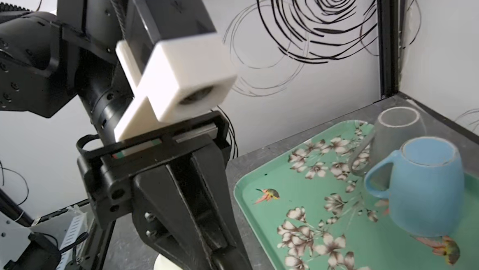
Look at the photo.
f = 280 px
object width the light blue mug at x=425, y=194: 11.0 centimeters
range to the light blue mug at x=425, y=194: 33.7 centimeters
